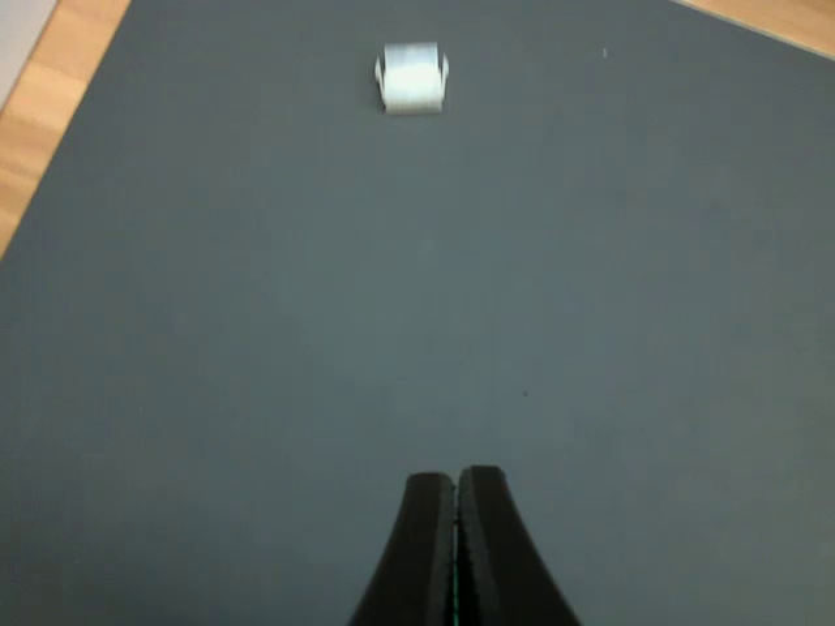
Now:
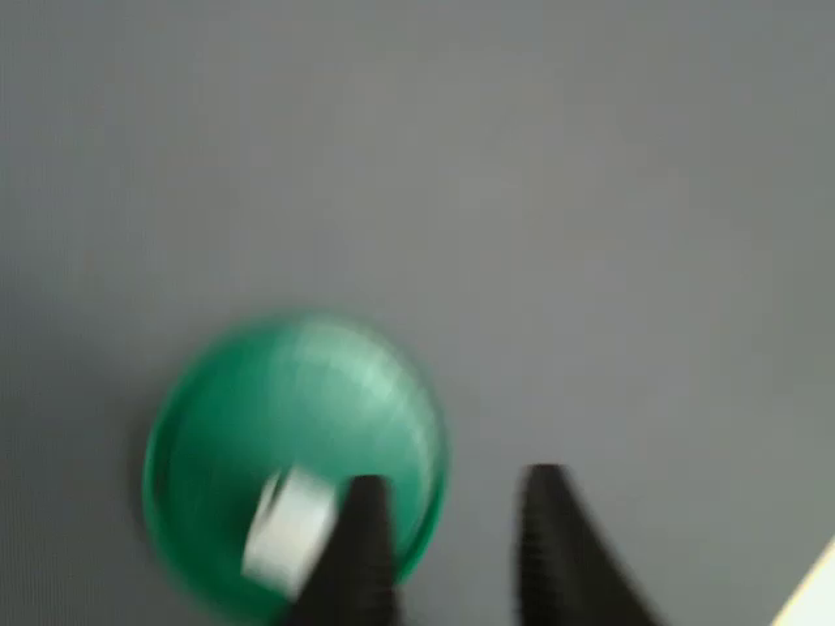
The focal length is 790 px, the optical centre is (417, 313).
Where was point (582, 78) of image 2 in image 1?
[572, 340]
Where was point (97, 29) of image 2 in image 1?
[242, 430]
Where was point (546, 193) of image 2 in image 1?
[577, 428]
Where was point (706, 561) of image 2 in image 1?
out of view
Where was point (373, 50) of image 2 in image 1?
[422, 375]
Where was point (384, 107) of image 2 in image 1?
[442, 410]
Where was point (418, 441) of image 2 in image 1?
out of view
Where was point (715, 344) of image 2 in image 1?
[752, 497]
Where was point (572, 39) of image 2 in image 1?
[554, 318]
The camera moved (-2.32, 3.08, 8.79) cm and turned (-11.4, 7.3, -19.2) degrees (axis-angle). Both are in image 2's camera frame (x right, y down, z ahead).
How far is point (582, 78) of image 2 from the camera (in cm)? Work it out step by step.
Same point in image 1: (572, 340)
Lens distortion: small
Corrected for the turn = (572, 340) rotated by (11.4, -7.3, 19.2) degrees = (481, 218)
Disparity in y = 218 − 78 = 140 px
Pixels from centre = 218 − 313 = -95 px
Depth = (focal length × move down − pixels from centre × move ahead) ÷ disparity = (790 × 3.08 − (-95) × 8.79) ÷ 140 = (2433.2 − (-835.05)) ÷ 140 = 3268.25 ÷ 140 = 23.3 cm
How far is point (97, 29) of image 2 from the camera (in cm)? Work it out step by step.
Same point in image 1: (242, 430)
Lens distortion: small
Corrected for the turn = (242, 430) rotated by (11.4, -7.3, 19.2) degrees = (131, 193)
Disparity in y = 193 − 29 = 164 px
Pixels from centre = 193 − 313 = -120 px
Depth = (focal length × move down − pixels from centre × move ahead) ÷ disparity = (790 × 3.08 − (-120) × 8.79) ÷ 164 = (2433.2 − (-1054.8)) ÷ 164 = 3488 ÷ 164 = 21.3 cm
